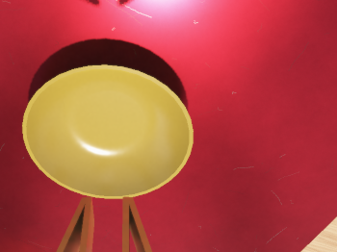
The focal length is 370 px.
Query: Could you estimate how far the bowl at (108,132) is from the camera?
(A) 57.2 centimetres
(B) 17.6 centimetres
(C) 31.7 centimetres
Result: (C) 31.7 centimetres
Query: Check whether the end effector's approach axis comes within 3.8 centimetres of the bowl at (108,132).
(A) Yes
(B) No
Result: (B) No
